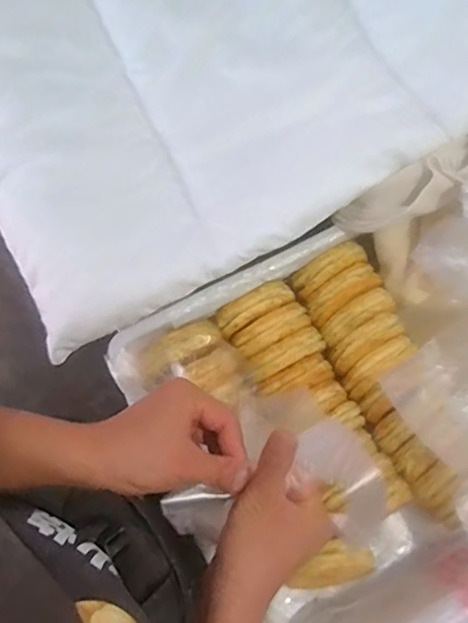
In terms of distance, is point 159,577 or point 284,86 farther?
point 284,86

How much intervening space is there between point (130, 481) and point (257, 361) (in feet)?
0.867

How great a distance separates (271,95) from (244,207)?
146mm

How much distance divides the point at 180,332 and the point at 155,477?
0.792 feet

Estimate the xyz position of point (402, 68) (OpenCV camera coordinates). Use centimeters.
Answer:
(20.2, -29.2, 65.6)

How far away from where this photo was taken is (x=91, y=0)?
65.2 cm

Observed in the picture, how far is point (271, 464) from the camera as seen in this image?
43.2 centimetres

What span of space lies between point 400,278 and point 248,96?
28.2 cm

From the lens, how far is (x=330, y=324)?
2.194 feet

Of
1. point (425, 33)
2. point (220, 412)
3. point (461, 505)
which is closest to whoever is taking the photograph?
point (220, 412)

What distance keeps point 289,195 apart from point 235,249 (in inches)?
3.33

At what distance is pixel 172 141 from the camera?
64.1 cm

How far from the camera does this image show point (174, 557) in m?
0.529

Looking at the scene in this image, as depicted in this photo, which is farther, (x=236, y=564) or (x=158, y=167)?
(x=158, y=167)

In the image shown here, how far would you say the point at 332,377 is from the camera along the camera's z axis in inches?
26.41

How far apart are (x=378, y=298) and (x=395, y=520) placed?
268mm

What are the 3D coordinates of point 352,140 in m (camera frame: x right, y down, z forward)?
(0.134, -0.194, 0.623)

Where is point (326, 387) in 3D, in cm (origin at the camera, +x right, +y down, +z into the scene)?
(10.6, 8.6, 65.4)

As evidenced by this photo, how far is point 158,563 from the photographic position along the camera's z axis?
48.1cm

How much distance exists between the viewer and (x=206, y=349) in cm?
63.9

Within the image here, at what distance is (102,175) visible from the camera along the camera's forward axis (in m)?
0.629

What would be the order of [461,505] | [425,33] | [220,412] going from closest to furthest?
1. [220,412]
2. [461,505]
3. [425,33]

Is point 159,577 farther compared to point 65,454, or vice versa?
point 159,577
